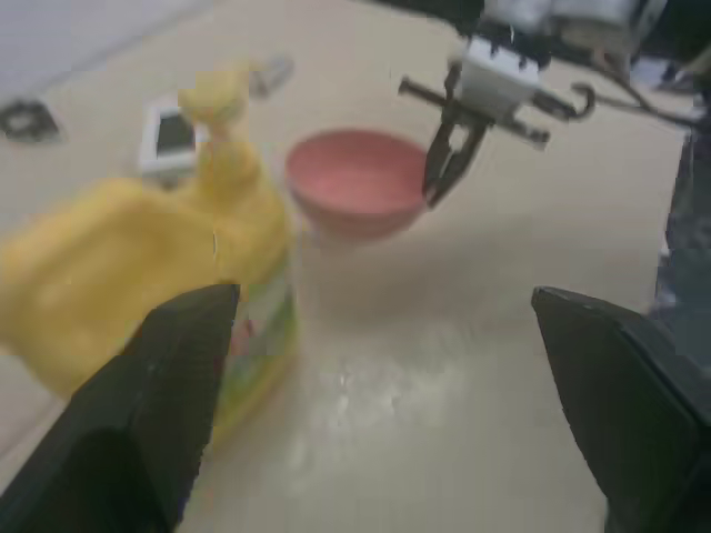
Q1. So how far away from us is the point at 216,191 in this picture? Use a full sentence.
A1. The distance between the lens and the point at 216,191 is 228 mm.

Q2. What depth would a depth sensor at the camera report for the bowl @ 356,177? Use a full sentence.
A2. The estimated depth of the bowl @ 356,177 from the camera is 386 mm.

Q3. How far back from the lens is the point at 162,344? Use a full sentence.
A3. The distance between the lens and the point at 162,344 is 67 mm.

Q4. From where the camera sits, does the point at 354,188 lie nearer than the point at 639,515? (Y/N)
A4. N

Q5. How far off is the point at 536,88 from whoever took this picture? Use a full sentence.
A5. The distance between the camera and the point at 536,88 comes out to 274 mm.

Q6. how far the bowl @ 356,177 from the point at 354,188
Use a full sentence.
A6. Between the bowl @ 356,177 and the point at 354,188, the distance is 14 mm.

Q7. Range to the point at 664,259? Use a full sentence.
A7. The camera is separated from the point at 664,259 by 450 mm.

Q8. I'm wondering how far the point at 177,378 is from the point at 639,515. Use a full sentence.
A8. The distance of the point at 639,515 from the point at 177,378 is about 73 mm.

